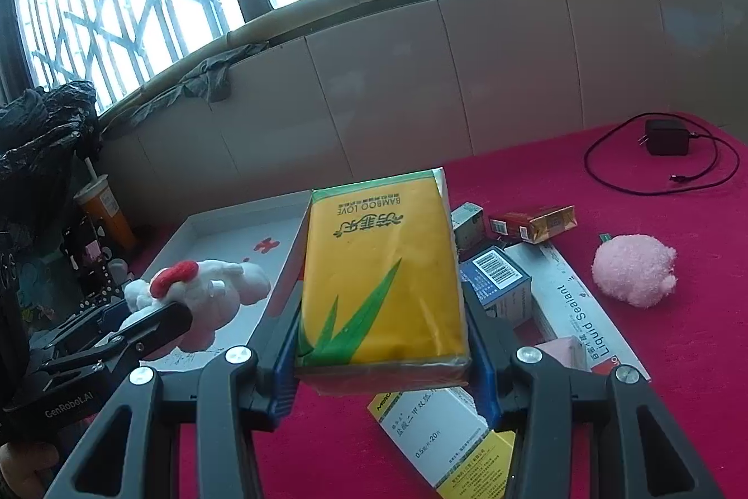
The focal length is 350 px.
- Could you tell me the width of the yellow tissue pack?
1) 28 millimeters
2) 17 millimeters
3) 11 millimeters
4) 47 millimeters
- 4) 47 millimeters
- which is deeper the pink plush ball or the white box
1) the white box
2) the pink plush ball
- 1) the white box
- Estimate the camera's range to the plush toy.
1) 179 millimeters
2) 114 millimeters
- 1) 179 millimeters
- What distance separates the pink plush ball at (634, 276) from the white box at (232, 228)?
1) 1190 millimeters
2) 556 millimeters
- 2) 556 millimeters
